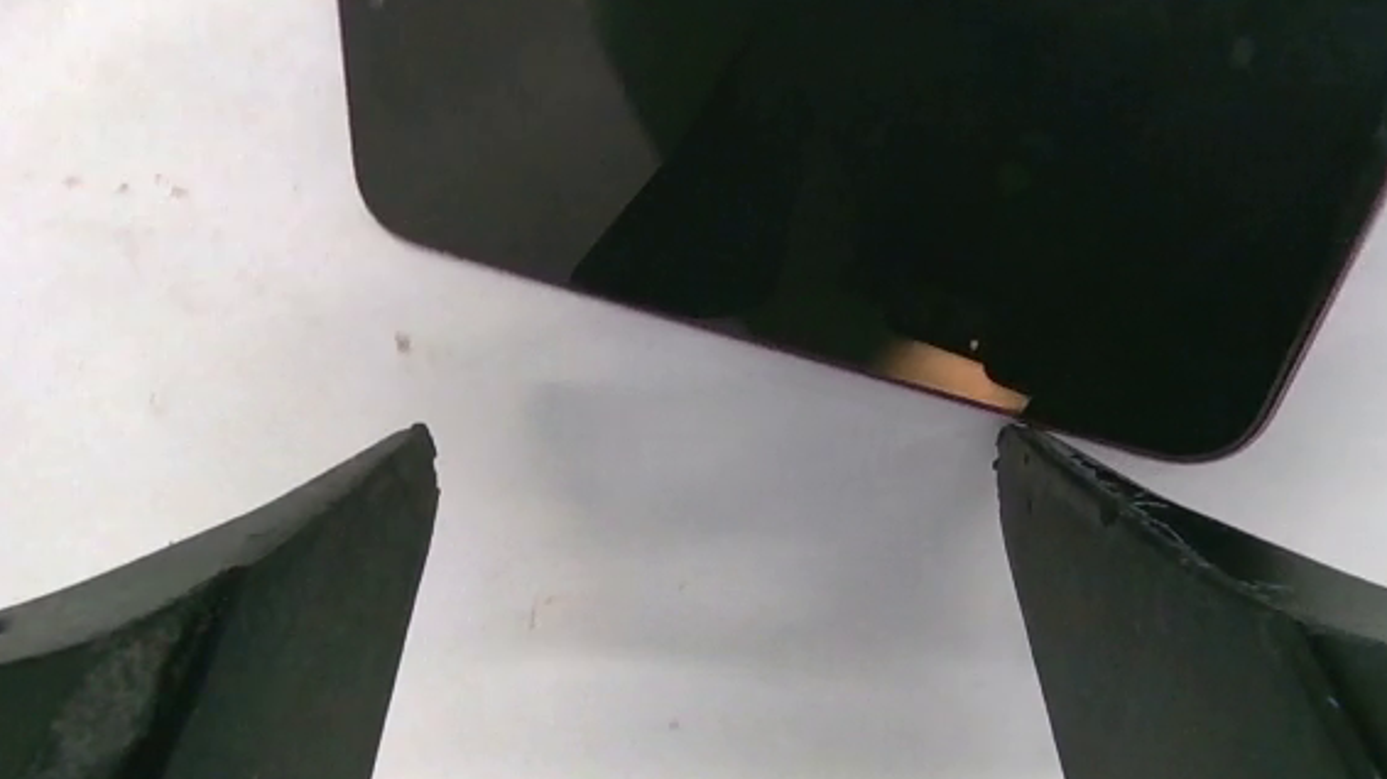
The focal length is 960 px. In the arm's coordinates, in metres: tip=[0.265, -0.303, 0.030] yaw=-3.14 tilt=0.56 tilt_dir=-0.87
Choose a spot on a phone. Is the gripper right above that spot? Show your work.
Phone: at (1037, 155)
Going straight down, the gripper lands at: (759, 382)
Error right in the picture ≈ 0.041 m
Error up in the picture ≈ 0.045 m
Picture right, in the arm's axes = (cos(yaw), sin(yaw)) = (cos(-3.14), sin(-3.14)) = (-1.000, -0.002)
Picture up, in the arm's axes = (-sin(yaw), cos(yaw)) = (0.002, -1.000)
Move = error right * picture right + error up * picture up = 0.041 * (-1.000, -0.002) + 0.045 * (0.002, -1.000) = (-0.041, -0.045) m
Target = tip + move = (0.265, -0.303) + (-0.041, -0.045) = (0.224, -0.348) m
Distance to move = sqrt((-0.041)^2 + (-0.045)^2) = 0.061 m
Lined up (within 0.02 m)? 0.061 >= 0.02, so no
